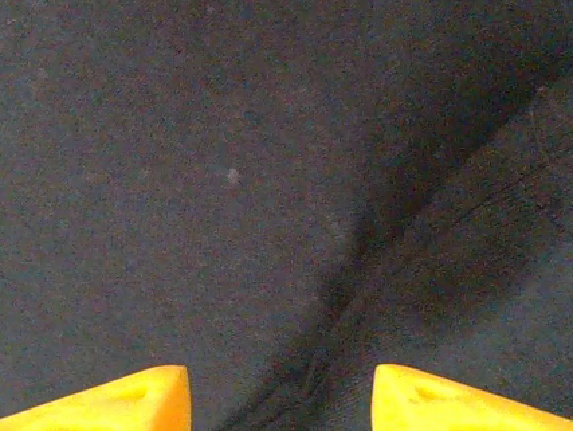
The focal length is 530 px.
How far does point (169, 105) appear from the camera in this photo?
134 millimetres

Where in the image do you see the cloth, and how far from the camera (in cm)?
[181,142], 13.8 cm

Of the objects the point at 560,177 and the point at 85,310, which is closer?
the point at 560,177

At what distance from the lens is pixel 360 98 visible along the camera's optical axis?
11.9 centimetres

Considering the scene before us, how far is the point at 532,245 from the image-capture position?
11.9cm

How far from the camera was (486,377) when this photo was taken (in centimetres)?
13.7

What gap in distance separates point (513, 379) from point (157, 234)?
0.104m

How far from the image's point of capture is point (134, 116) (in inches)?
5.45

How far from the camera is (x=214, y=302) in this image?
0.157 m

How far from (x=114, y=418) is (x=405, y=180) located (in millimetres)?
82

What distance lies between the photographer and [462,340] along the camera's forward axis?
0.132 metres

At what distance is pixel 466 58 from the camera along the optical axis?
0.109 metres

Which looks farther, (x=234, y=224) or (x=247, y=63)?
(x=234, y=224)

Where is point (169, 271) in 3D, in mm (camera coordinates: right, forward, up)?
(-35, 157, -17)

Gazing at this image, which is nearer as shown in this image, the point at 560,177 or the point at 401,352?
the point at 560,177

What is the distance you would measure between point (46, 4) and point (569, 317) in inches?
5.98

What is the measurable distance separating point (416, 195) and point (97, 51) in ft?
0.292

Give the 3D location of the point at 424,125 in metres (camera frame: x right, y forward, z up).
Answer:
(0.031, 0.117, 0.020)
